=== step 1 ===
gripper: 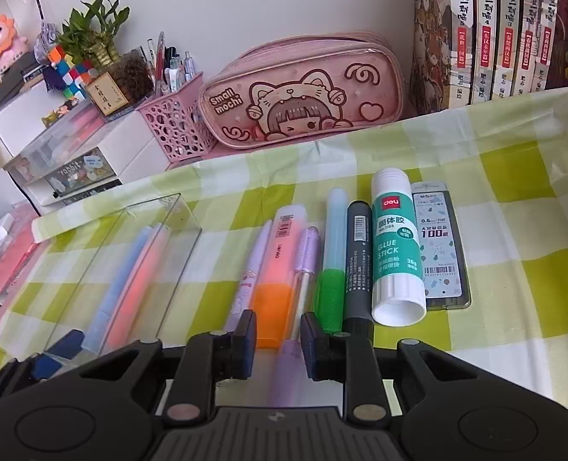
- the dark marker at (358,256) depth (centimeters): 18.6
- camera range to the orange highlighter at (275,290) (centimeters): 19.0
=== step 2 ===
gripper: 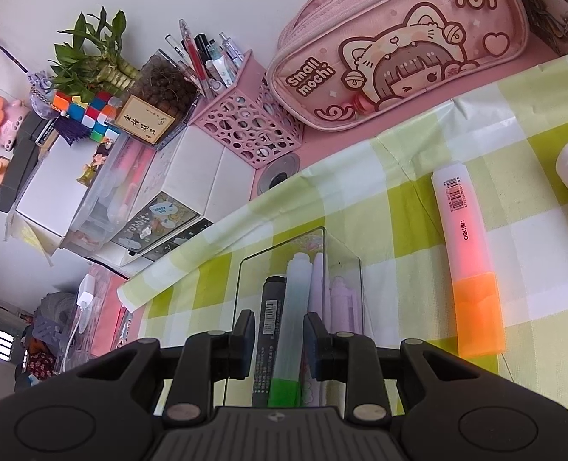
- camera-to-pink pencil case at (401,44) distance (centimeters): 19.2
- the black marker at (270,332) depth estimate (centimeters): 18.6
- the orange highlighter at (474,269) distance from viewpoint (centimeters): 13.7
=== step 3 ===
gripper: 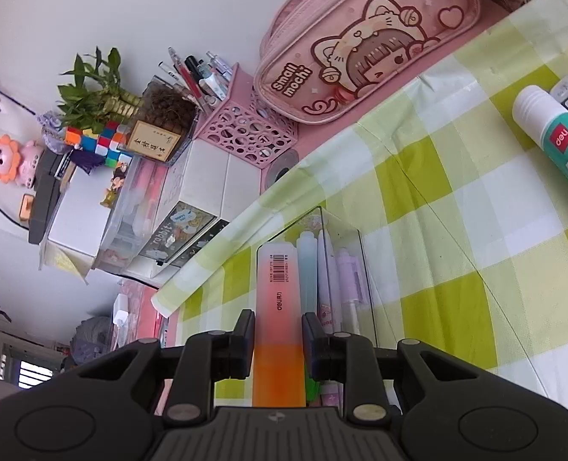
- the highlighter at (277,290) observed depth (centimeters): 14.8
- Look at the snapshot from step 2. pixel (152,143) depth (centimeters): 33.5
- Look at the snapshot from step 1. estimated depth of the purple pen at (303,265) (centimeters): 19.6
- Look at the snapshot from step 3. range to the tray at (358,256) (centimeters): 22.1
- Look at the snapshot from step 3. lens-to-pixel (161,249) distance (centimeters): 38.6
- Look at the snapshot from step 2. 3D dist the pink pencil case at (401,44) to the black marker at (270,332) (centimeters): 22.1
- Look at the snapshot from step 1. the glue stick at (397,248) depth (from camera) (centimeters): 16.8
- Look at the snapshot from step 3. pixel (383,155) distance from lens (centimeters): 24.2
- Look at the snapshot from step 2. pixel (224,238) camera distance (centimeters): 29.4
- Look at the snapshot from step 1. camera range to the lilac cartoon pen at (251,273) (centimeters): 21.0
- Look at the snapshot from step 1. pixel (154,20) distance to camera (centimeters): 33.9
